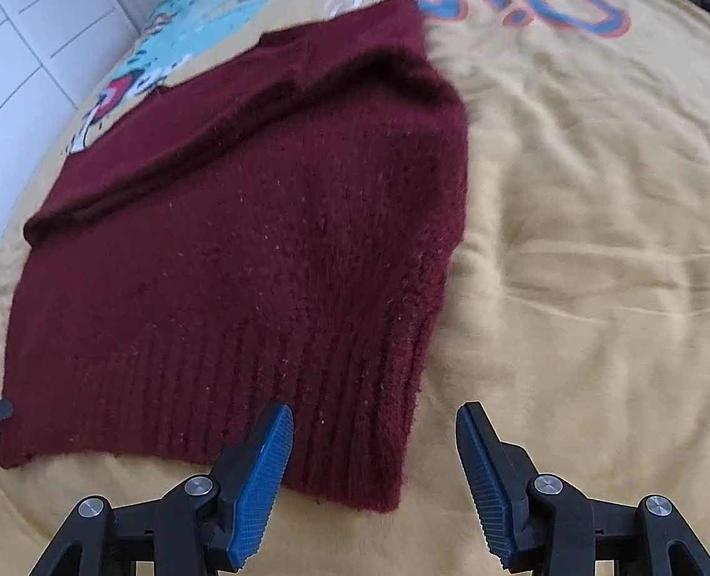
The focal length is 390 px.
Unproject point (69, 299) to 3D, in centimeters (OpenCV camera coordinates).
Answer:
(-25.7, 0.6, 27.9)

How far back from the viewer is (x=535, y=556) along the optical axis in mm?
57

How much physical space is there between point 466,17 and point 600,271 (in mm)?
303

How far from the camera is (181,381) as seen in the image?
0.637 ft

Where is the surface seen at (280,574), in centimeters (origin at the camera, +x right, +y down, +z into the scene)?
(-3.6, 13.0, 14.0)

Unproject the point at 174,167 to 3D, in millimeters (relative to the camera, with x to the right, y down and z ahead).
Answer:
(-154, -104, 294)

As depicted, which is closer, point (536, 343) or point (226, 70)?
point (536, 343)

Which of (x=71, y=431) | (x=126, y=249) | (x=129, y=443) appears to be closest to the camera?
(x=129, y=443)

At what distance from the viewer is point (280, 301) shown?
19.2cm

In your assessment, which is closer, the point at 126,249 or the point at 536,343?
the point at 536,343

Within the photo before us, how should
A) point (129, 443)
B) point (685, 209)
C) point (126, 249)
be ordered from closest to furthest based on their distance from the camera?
1. point (685, 209)
2. point (129, 443)
3. point (126, 249)

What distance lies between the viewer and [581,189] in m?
0.18

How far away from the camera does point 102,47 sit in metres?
1.26

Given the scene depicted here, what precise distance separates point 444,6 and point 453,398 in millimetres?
397

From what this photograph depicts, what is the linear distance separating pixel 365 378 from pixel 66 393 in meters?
0.25

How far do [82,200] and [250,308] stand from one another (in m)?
0.28

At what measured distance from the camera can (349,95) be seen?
10.48 inches

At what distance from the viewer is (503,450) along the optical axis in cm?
8.5

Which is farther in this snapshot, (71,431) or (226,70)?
(226,70)

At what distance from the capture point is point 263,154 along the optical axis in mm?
262

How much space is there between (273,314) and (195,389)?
6.0cm

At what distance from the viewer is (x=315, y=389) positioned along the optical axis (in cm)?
16.4

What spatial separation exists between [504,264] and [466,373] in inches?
2.28
